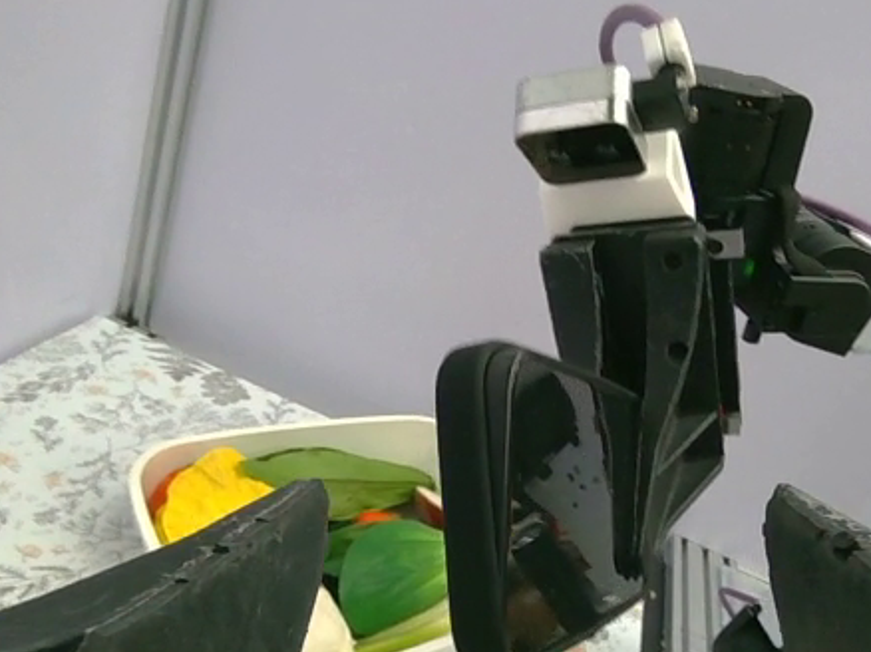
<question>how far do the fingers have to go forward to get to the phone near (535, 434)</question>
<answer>3.2 cm</answer>
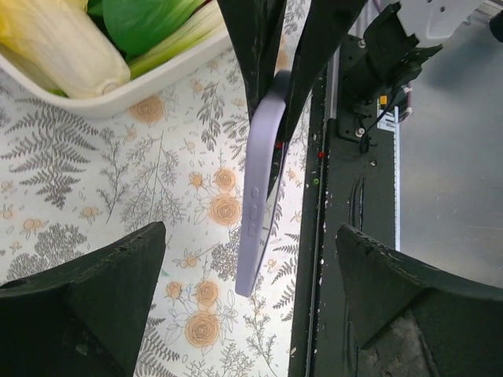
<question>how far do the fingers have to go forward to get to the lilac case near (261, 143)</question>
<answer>1.9 cm</answer>
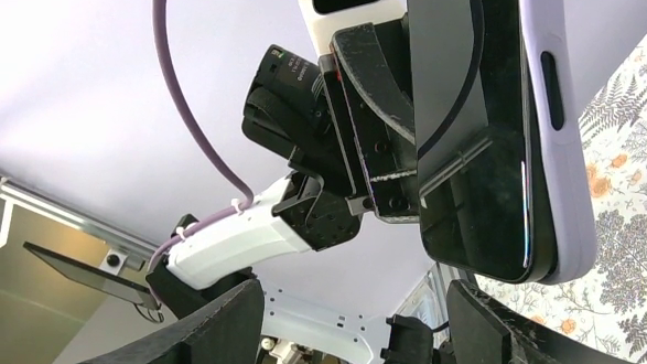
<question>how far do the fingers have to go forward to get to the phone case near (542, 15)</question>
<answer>2.7 cm</answer>
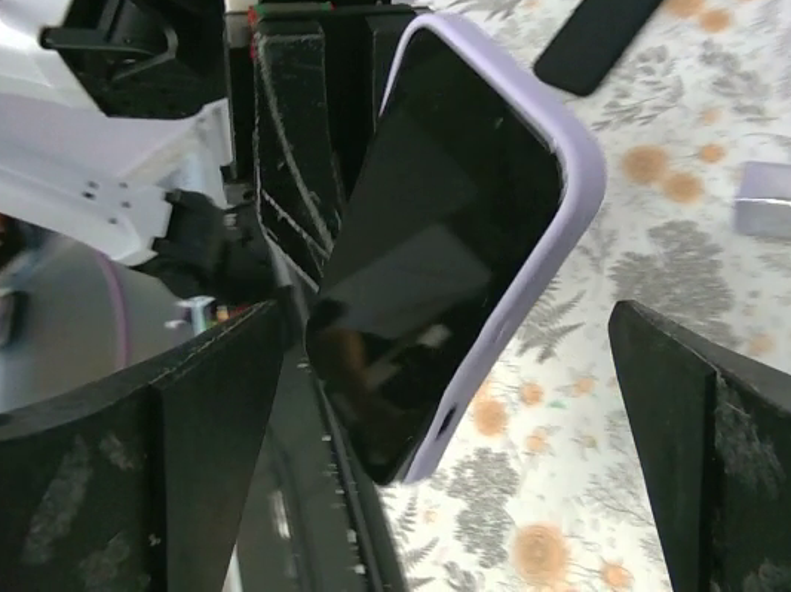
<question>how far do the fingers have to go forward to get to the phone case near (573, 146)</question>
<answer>1.0 cm</answer>
